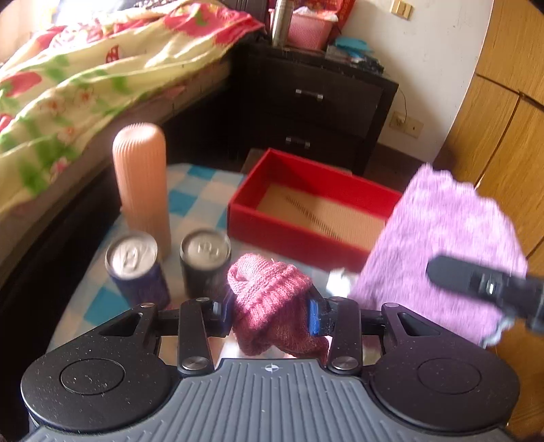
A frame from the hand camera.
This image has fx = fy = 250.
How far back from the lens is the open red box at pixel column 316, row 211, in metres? ~0.459 m
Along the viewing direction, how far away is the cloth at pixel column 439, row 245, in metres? ~0.111 m
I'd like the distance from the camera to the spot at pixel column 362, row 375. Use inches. ~2.2 in
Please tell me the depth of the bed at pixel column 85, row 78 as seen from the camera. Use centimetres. ~28.4 cm
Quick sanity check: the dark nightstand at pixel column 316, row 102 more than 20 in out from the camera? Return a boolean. true
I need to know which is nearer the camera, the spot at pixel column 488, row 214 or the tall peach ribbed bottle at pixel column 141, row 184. the spot at pixel column 488, row 214
